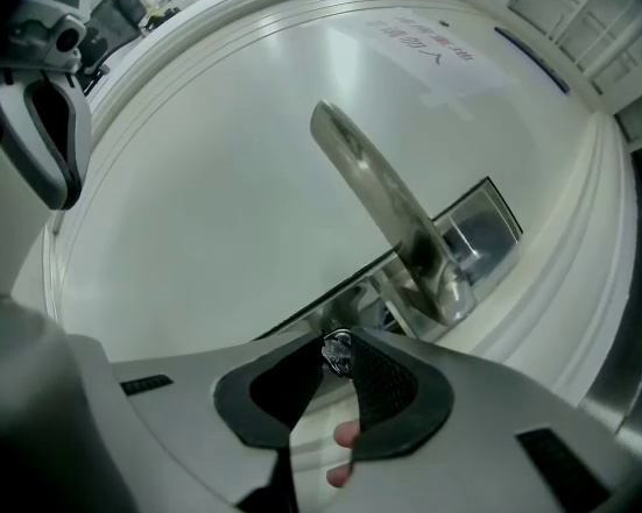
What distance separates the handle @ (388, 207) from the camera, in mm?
Depth: 72 millimeters.
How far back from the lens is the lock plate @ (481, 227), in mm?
115 millimeters or so.
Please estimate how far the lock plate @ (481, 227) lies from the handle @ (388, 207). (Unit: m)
My estimate is 0.116 meters.
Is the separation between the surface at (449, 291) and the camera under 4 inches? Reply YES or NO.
YES
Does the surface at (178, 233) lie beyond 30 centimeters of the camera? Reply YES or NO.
NO
